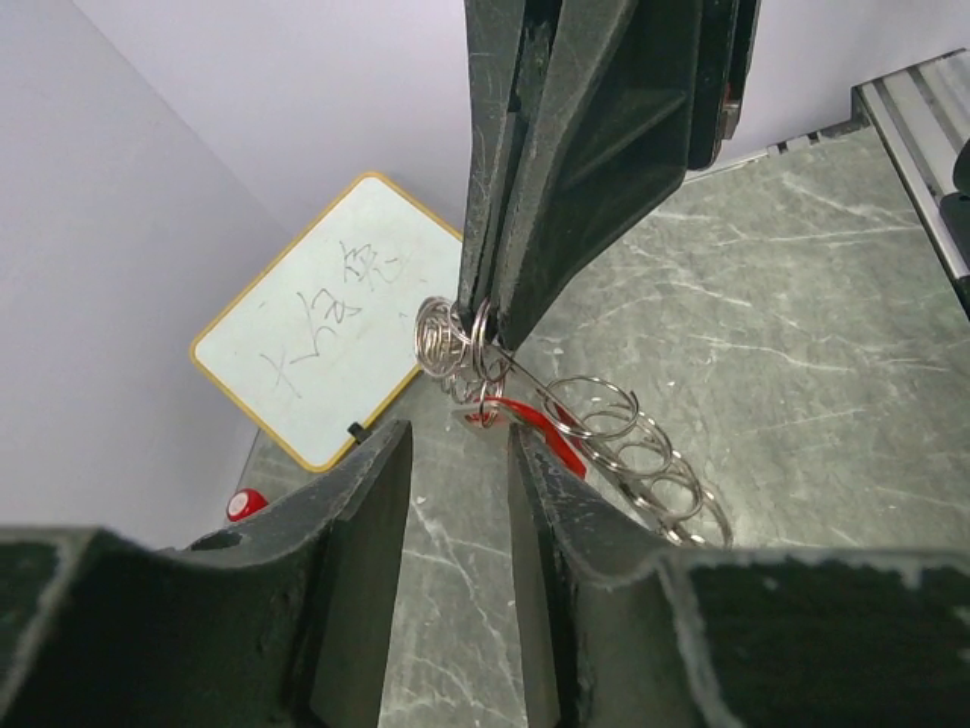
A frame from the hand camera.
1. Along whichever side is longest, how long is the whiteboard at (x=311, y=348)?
It's 29.6 centimeters long.
